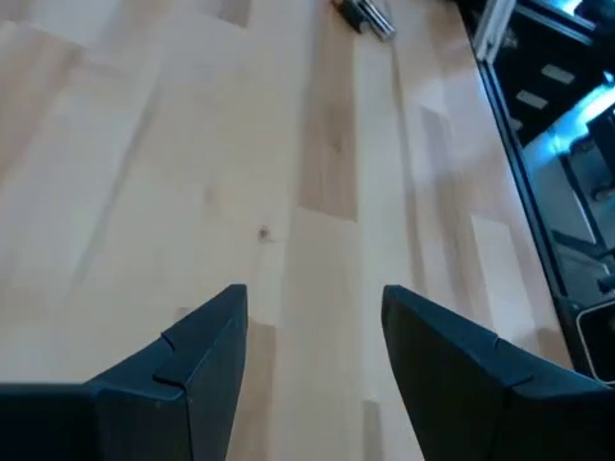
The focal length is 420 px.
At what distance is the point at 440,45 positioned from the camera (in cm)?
42.2

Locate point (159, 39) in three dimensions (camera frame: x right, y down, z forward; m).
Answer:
(-0.096, -0.125, 0.264)

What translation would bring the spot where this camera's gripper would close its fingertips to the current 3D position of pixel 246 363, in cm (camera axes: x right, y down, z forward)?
(-2.9, 3.7, 6.7)

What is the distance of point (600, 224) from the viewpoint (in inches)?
82.94

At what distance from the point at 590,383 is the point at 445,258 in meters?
0.203

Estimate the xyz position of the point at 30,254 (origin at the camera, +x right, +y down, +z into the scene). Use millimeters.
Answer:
(-115, 10, 162)

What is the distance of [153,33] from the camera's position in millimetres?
263

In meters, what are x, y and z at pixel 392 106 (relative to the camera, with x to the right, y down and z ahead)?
(0.066, -0.096, 0.329)

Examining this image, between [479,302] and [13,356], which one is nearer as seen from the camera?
[13,356]

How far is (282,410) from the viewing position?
6.78 inches

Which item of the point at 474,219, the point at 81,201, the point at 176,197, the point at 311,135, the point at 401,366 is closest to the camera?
the point at 401,366

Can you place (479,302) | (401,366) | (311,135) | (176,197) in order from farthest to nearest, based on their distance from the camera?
(311,135) → (479,302) → (176,197) → (401,366)

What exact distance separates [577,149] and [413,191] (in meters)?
2.508

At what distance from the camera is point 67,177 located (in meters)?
0.187

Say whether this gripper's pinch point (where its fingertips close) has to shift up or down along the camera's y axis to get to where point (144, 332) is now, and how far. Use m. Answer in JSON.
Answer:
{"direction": "down", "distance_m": 0.022}

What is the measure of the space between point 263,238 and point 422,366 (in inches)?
5.51

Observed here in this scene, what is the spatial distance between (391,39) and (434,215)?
19.7 cm

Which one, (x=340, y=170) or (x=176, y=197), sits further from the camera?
(x=340, y=170)

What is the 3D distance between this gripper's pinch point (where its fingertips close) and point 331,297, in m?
0.103

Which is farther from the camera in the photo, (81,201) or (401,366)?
(81,201)

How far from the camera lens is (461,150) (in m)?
0.334

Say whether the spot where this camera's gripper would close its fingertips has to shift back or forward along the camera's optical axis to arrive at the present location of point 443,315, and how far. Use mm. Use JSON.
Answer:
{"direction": "back", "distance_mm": 23}

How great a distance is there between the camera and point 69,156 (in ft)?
0.633

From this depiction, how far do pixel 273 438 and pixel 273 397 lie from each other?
0.052 feet

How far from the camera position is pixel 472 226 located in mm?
288

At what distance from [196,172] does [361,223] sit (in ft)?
0.326

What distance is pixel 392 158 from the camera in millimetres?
293
